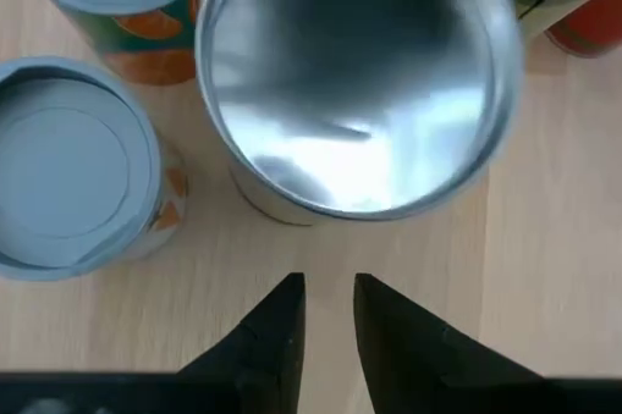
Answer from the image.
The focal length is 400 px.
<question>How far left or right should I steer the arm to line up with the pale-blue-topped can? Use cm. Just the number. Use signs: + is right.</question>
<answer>-8.5</answer>
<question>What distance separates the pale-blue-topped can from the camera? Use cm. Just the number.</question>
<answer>11.8</answer>
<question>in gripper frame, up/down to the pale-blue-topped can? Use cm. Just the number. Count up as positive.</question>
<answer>2.9</answer>
